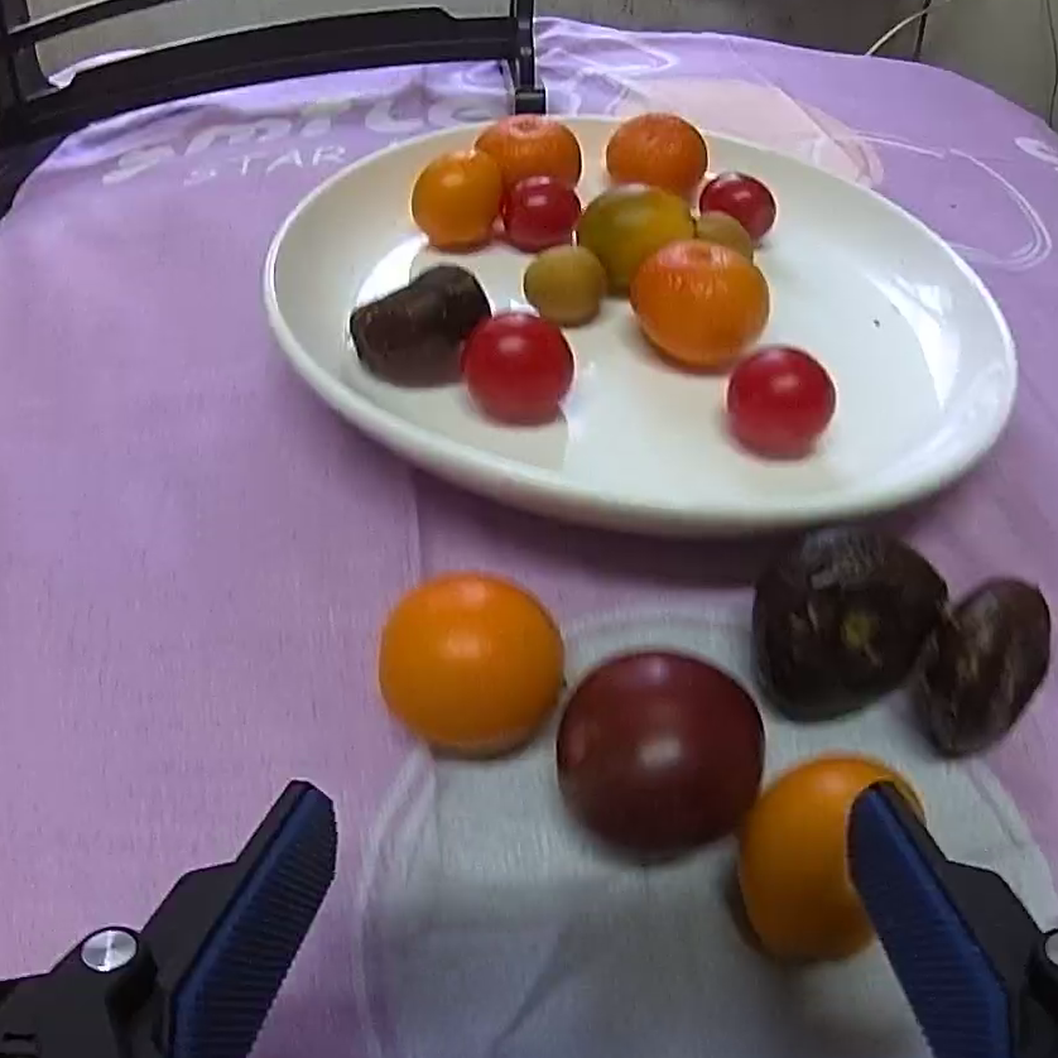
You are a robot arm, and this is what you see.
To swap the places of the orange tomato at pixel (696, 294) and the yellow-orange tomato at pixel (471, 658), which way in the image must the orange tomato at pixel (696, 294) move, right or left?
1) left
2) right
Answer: 1
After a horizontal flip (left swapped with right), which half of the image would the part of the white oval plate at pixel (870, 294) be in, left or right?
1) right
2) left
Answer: 2
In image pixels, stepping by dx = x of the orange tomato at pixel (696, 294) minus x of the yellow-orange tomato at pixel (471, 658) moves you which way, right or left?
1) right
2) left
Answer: 1
